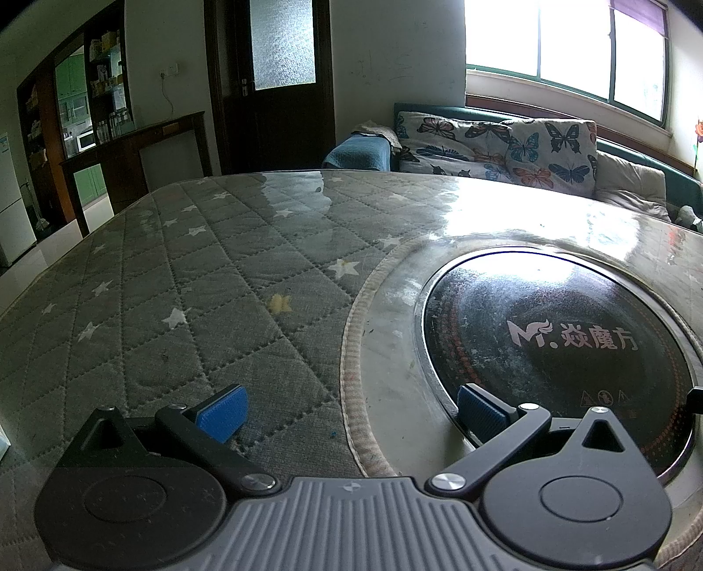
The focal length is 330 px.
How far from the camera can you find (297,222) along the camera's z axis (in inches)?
12.38

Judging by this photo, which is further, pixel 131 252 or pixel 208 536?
pixel 131 252

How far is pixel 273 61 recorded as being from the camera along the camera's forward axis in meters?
1.807

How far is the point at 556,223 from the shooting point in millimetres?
320

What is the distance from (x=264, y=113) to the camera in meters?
1.962

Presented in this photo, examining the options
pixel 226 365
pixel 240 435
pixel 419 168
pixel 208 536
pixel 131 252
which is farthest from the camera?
pixel 419 168

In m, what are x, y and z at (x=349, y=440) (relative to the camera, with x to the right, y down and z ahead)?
(-0.001, 0.058, 0.134)

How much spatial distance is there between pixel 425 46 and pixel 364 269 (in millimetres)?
1900

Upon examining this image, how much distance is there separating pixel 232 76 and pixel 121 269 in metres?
2.324

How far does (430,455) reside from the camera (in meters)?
0.127

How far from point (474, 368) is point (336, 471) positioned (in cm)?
9.2

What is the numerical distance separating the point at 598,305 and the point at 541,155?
5.275 ft

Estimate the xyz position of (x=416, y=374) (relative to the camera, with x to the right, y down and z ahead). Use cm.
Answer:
(3.3, 3.5, 16.4)

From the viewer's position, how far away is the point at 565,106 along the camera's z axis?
66.06 inches

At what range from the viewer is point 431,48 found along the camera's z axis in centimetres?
137.5

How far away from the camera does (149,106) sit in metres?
1.748

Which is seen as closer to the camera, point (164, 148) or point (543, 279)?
point (543, 279)

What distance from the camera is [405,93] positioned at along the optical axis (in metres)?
1.563

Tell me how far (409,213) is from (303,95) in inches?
79.54

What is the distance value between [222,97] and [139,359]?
2295 mm

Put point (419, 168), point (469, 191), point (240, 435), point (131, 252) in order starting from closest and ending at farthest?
point (240, 435), point (131, 252), point (469, 191), point (419, 168)

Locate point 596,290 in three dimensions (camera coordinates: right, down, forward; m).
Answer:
(0.210, -0.014, 0.221)

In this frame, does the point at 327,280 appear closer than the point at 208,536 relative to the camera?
No
